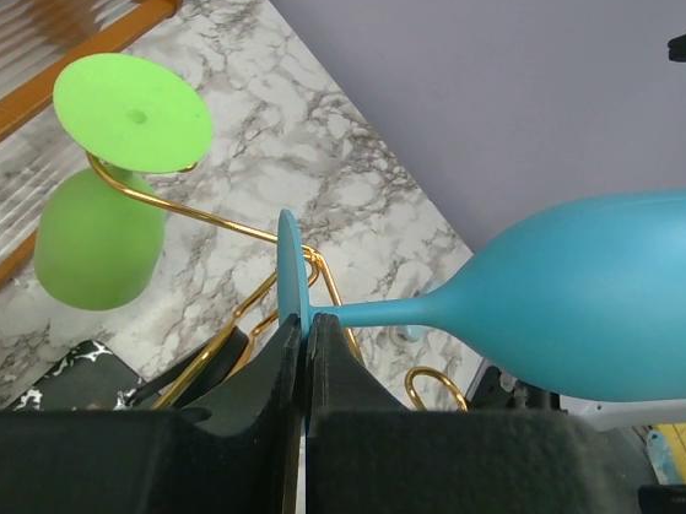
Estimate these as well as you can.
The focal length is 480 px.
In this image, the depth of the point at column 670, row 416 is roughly 0.51 m.
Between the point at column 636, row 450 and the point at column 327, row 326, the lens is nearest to the point at column 327, row 326.
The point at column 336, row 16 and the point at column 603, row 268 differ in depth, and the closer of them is the point at column 603, row 268.
